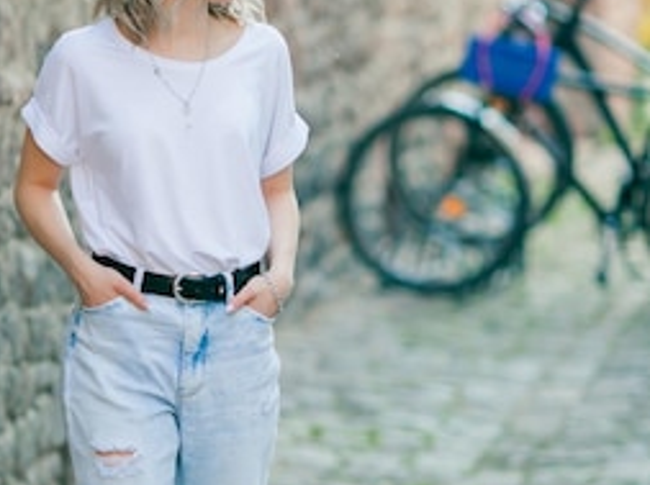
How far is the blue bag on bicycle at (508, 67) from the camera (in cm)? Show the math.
Edges: (459, 67), (557, 67)
True size ≈ 36.7 cm
Apparent size = 557 - 459 = 98 px
Focal length ≈ 4700 px
Depth = focal length · true size / apparent size = 4700 · 36.7 / 98 = 1760.1 cm
